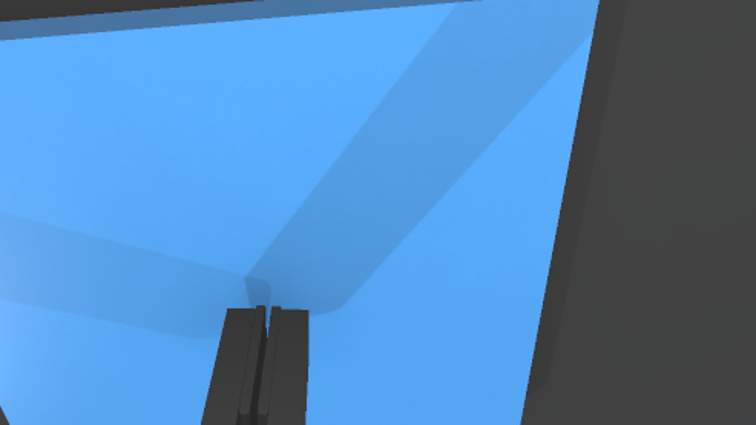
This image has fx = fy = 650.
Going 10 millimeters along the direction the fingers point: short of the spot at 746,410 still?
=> yep
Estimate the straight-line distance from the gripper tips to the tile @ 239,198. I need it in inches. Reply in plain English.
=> The tile @ 239,198 is located 1.1 inches from the end effector's fingertips.
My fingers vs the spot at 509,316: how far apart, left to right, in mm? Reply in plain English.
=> Centering the tool tip on the spot at 509,316 calls for a sideways translation of 44 millimeters right.
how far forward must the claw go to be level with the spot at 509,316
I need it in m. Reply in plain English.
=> Along where the gripper points, the separation between its tips and the spot at 509,316 is 0.009 meters.
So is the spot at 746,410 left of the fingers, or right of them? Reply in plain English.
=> The side of the gripper that the spot at 746,410 is on is the right.
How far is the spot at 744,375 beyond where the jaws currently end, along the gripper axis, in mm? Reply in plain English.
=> Measured along the approach axis, the fingertips are short of the spot at 744,375 by 28 millimeters.
